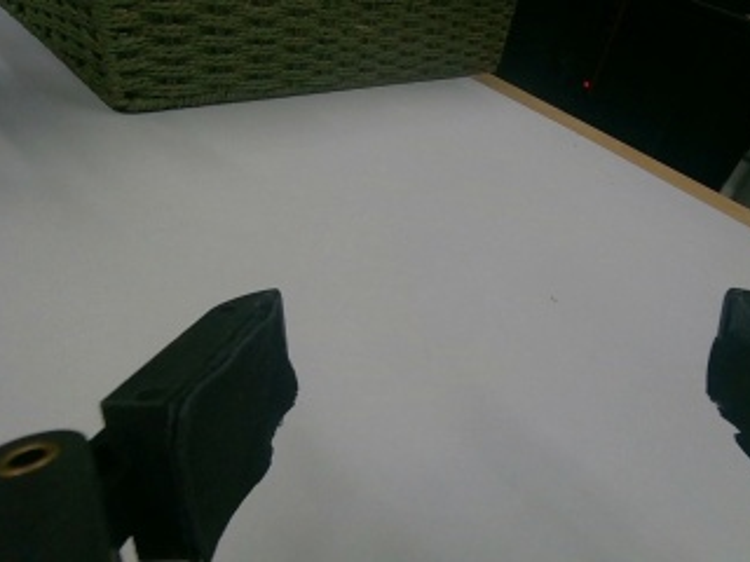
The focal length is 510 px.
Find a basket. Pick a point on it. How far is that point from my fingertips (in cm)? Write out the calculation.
Where the fingertips would meet: at (494, 310), depth: about 11.2 cm
Basket: at (162, 52), depth: about 30.0 cm
Ahead = object depth - fingertip depth = 30.0 - 11.2 = 18.8 cm
Right of the fingertips: about -18.2 cm
Down from the fingertips: about -14.2 cm
Straight-line distance = sqrt(ahead^2 + right^2 + down^2) = sqrt(18.8^2 + (-18.2)^2 + (-14.2)^2) = 29.8 cm
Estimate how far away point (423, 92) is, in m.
0.45
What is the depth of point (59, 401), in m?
0.16
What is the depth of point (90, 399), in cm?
16.3
